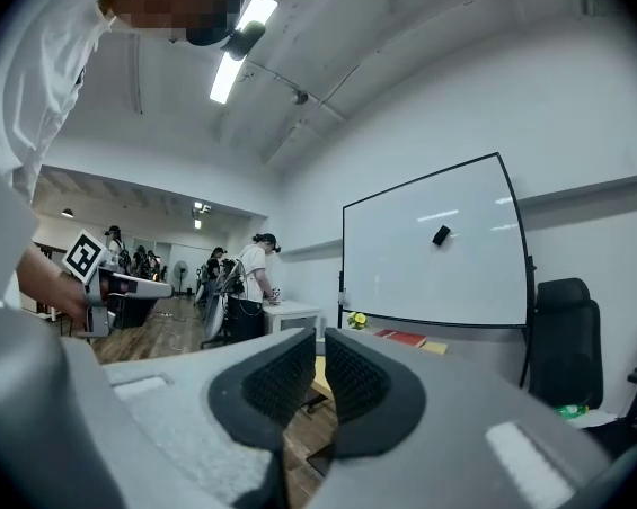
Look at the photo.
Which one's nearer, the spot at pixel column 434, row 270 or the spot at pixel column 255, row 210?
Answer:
spot at pixel column 434, row 270
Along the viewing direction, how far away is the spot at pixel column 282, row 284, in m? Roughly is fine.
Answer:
2.9
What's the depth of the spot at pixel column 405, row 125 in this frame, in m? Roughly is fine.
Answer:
1.2
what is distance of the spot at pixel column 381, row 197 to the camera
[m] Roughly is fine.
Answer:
1.2
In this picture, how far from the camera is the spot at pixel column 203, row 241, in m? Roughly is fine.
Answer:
4.7
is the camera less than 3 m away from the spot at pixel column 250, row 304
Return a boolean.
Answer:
true
